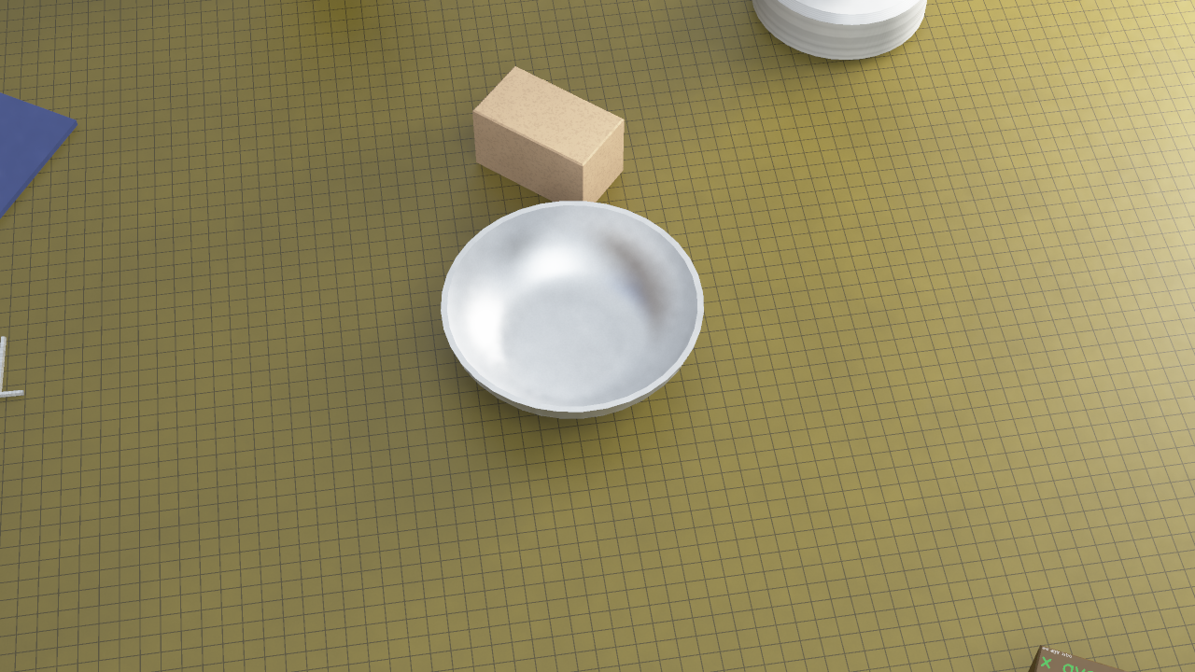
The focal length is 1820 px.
- The box at (548, 139) from the bowl at (572, 308), distance? Tell me briefly.
- Around 8.9 centimetres.
- I want to know how far the spot at pixel (571, 303) is from the spot at pixel (262, 105). Tell me briefly.
- ~21.9 centimetres
- Tell me how far into the scene the spot at pixel (629, 347) sits, measured from the camera. Answer in a sentence.
- It's 89.6 centimetres away.
